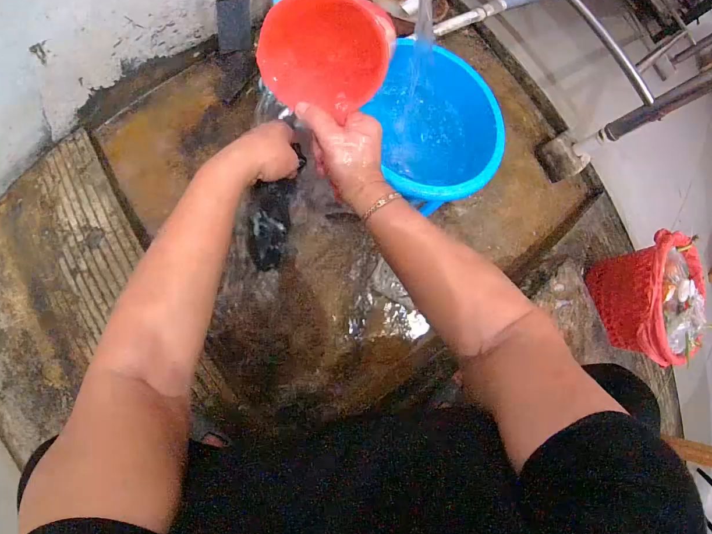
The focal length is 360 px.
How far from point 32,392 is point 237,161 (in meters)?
0.644

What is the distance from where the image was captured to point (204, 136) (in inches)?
25.63

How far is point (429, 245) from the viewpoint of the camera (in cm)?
32.6

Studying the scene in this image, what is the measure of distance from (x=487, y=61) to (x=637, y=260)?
2.071 ft

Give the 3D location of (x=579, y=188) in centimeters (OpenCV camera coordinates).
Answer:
(60.3, -21.3, 81.5)

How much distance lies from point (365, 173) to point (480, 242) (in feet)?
1.620

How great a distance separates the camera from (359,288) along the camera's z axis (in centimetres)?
69.7

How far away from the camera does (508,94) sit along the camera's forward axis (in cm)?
80.8

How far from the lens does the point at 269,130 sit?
0.331 meters

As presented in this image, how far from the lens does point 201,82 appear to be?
0.638 meters

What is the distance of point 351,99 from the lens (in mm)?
345

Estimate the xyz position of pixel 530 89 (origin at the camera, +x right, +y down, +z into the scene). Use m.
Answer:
(0.472, -0.474, 0.794)

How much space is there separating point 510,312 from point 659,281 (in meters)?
0.440

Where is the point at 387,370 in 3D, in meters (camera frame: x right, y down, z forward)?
(0.063, 0.204, 0.686)

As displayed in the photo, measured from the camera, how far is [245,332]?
2.082 feet

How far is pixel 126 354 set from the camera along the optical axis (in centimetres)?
21.4

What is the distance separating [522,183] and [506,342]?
0.624 meters
